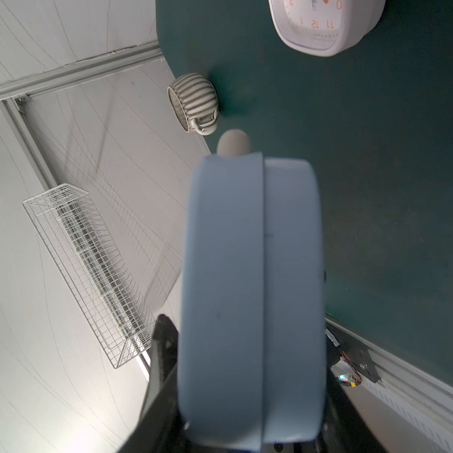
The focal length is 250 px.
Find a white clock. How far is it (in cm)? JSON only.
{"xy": [327, 31], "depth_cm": 18.6}
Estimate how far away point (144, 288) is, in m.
0.69
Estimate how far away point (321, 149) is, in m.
0.30
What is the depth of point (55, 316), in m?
0.62
